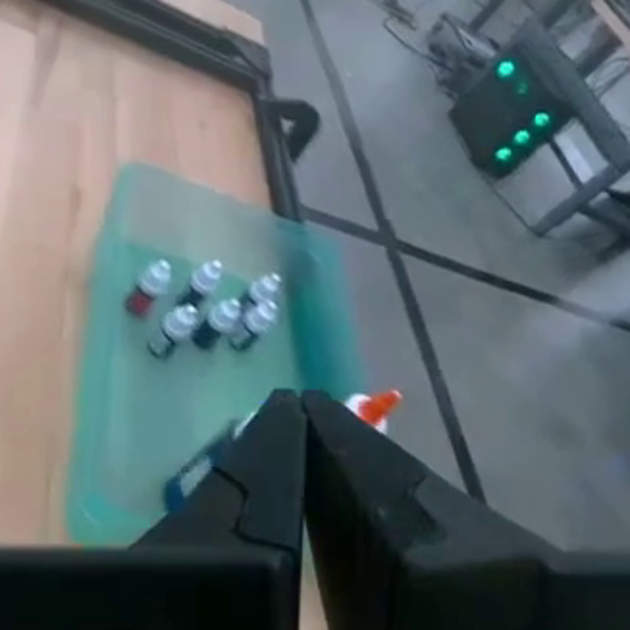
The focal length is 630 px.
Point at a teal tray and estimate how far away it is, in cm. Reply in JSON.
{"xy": [157, 405], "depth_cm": 41.2}
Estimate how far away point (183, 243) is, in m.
0.503
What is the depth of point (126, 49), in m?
0.654
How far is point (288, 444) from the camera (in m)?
0.081
